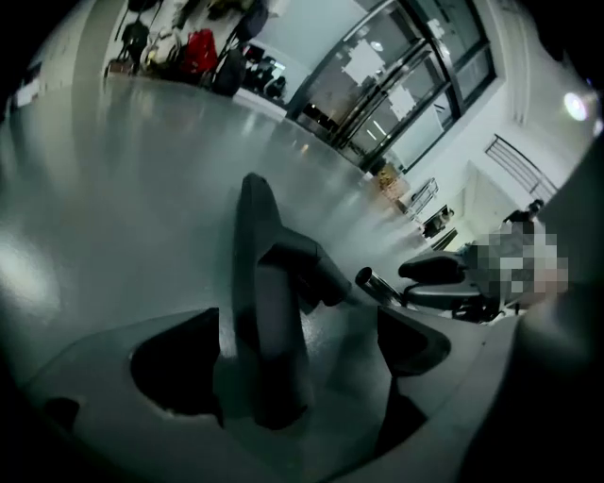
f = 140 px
I'd like to know which is nearer the camera: point <386, 137> or point <413, 173>. point <386, 137>
Depth of point <397, 170> from the viewer? 2.1 m
0.32 m — is point <427, 258> closer than that to the camera? Write 1 for yes and 0 for no. 1
does the camera sit more than 0.1 m from point <213, 167>
Write 1 for yes and 0 for no. 1
When you look at this picture and think about how far things are from the camera, which would you say is nearer, point <414, 259> or point <346, 153>? point <414, 259>
Based on this photo, what's the distance between point <413, 173> and point <427, 258>? 3.5 m
dist point <397, 170> to point <414, 259>? 2.8 m
